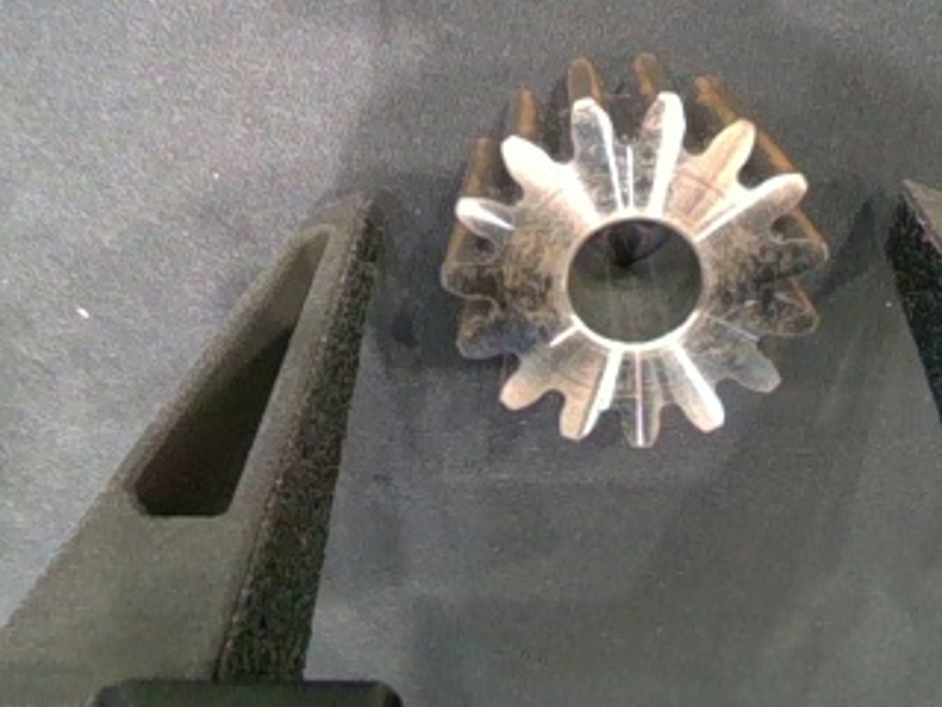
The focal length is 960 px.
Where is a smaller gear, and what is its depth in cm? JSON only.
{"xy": [625, 254], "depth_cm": 11.8}
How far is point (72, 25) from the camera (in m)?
0.119
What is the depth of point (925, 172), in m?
0.125
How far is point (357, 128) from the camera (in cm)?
12.4
